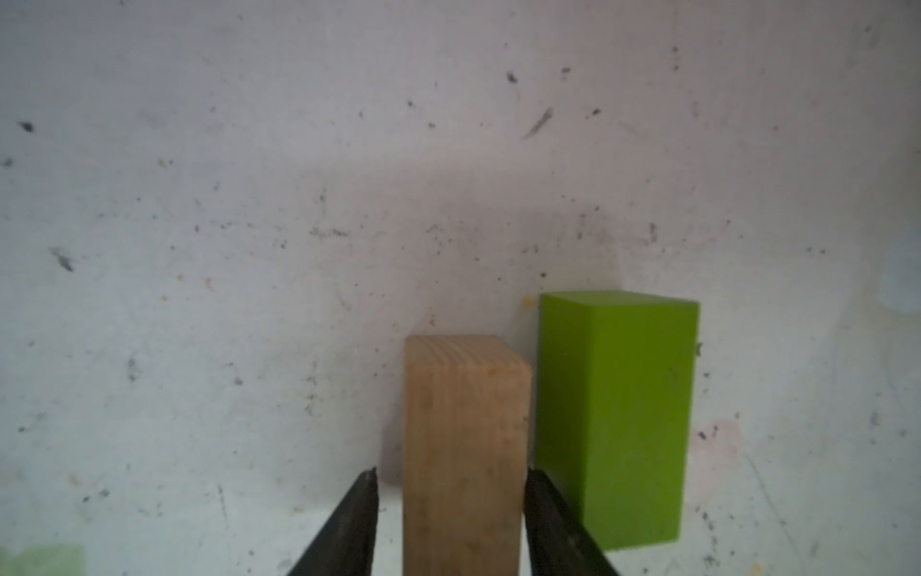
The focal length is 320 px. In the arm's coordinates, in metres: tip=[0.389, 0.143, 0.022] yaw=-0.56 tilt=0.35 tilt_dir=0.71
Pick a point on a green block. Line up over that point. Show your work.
Green block: pixel (619, 341)
Spot straight below the gripper: (448, 489)
Offset right in the picture ~ 0.039 m
Offset up in the picture ~ 0.045 m
Picture right, in the arm's axes = (cos(yaw), sin(yaw)) = (cos(-0.56), sin(-0.56)) = (0.847, -0.531)
Picture up, in the arm's axes = (-sin(yaw), cos(yaw)) = (0.531, 0.847)
Move = offset right * picture right + offset up * picture up = 0.039 * (0.847, -0.531) + 0.045 * (0.531, 0.847) = (0.057, 0.017) m
Target = tip + move = (0.389, 0.143) + (0.057, 0.017) = (0.446, 0.160) m
Distance to move = sqrt(0.057**2 + 0.017**2) = 0.059 m
Already lined up (within 0.02 m)? 0.059 >= 0.02, so no
